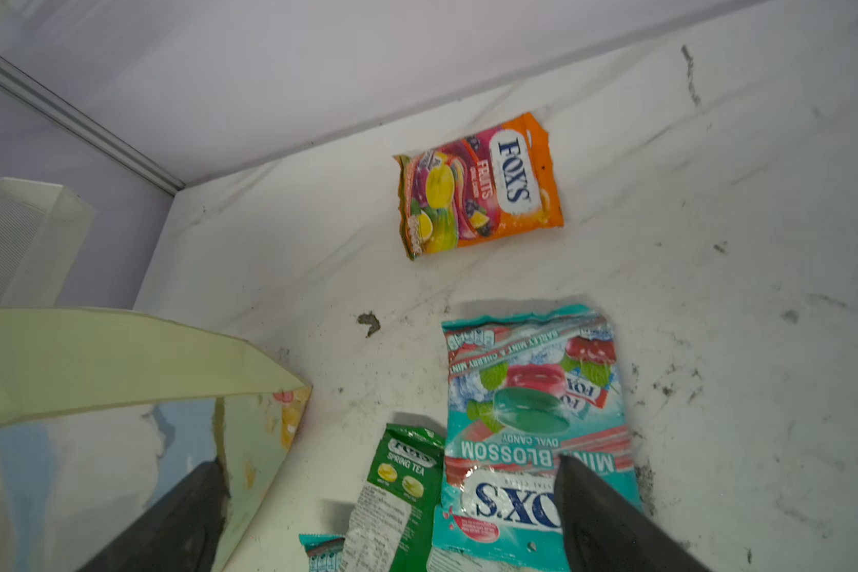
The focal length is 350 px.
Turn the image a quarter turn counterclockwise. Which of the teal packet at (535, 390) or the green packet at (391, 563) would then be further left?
the teal packet
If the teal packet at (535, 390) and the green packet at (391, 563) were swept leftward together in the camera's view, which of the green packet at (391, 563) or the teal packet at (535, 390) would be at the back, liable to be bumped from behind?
the teal packet
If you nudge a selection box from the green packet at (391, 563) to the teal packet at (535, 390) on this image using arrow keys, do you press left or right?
right
